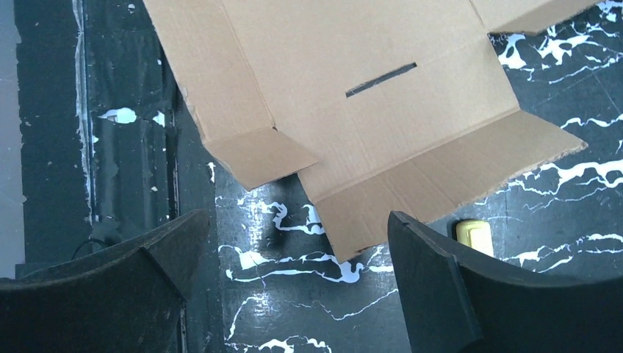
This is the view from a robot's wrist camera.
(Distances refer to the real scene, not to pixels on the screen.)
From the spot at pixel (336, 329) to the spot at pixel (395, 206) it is 4 inches.
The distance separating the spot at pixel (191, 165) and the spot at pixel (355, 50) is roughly 6 inches.
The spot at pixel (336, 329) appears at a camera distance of 10 inches.
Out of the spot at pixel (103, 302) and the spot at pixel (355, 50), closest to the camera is the spot at pixel (103, 302).
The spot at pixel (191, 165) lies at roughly 10 inches from the camera.
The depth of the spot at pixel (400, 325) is 10 inches.
